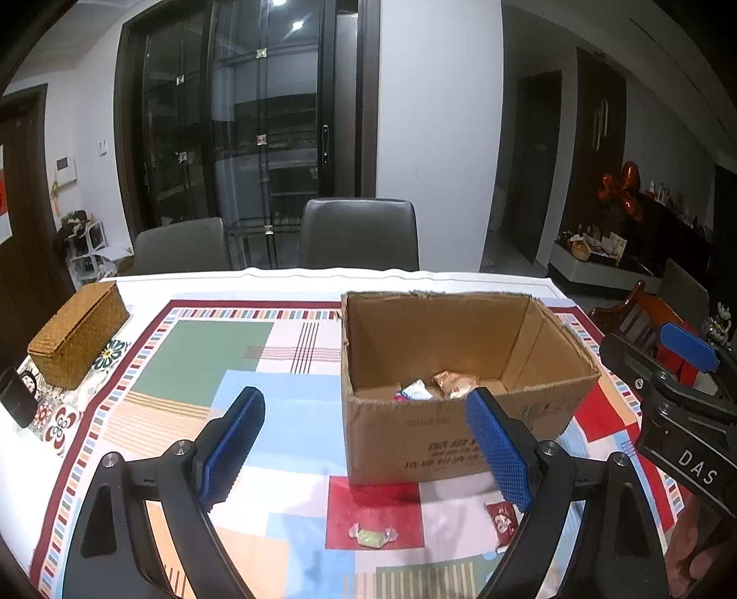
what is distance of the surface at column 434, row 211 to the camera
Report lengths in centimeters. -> 128.8 cm
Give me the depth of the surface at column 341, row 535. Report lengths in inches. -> 8.3 in
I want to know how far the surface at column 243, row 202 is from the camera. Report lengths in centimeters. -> 137.5 cm
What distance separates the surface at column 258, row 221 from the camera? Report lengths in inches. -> 57.0 in
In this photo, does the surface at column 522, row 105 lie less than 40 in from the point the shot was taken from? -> No
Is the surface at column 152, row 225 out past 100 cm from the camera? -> Yes
